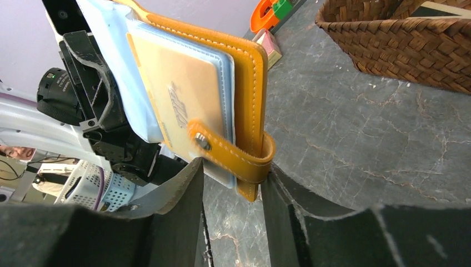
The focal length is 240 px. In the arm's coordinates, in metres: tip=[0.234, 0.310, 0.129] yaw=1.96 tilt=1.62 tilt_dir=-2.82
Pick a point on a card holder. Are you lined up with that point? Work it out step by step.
Card holder: pixel (254, 147)
Spot straight below the gripper: (231, 161)
Gap right in the picture ≈ 0.034 m
Gap up in the picture ≈ -0.019 m (measured in the arm's xy plane; from this camera angle, the point appears above the landing spot)
Picture right, in the arm's axes = (cos(yaw), sin(yaw)) = (cos(1.96), sin(1.96)) = (-0.379, 0.925)
Picture up, in the arm's axes = (-sin(yaw), cos(yaw)) = (-0.925, -0.379)
Move = gap right * picture right + gap up * picture up = 0.034 * (-0.379, 0.925) + (-0.019) * (-0.925, -0.379) = (0.005, 0.039) m
Target = tip + move = (0.234, 0.310) + (0.005, 0.039) = (0.239, 0.349) m
Length of the move = sqrt(0.005^2 + 0.039^2) = 0.039 m
Lined up (within 0.02 m)? 0.039 >= 0.02, so no
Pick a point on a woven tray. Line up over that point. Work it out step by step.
Woven tray: pixel (414, 50)
Spot straight below the gripper: (231, 161)
Gap right in the picture ≈ 0.113 m
Gap up in the picture ≈ 0.063 m
Picture right, in the arm's axes = (cos(yaw), sin(yaw)) = (cos(1.96), sin(1.96)) = (-0.379, 0.925)
Picture up, in the arm's axes = (-sin(yaw), cos(yaw)) = (-0.925, -0.379)
Move = gap right * picture right + gap up * picture up = 0.113 * (-0.379, 0.925) + 0.063 * (-0.925, -0.379) = (-0.101, 0.081) m
Target = tip + move = (0.234, 0.310) + (-0.101, 0.081) = (0.133, 0.391) m
Length of the move = sqrt((-0.101)^2 + 0.081^2) = 0.129 m
Lined up already (within 0.02 m)? 0.129 >= 0.02, so no
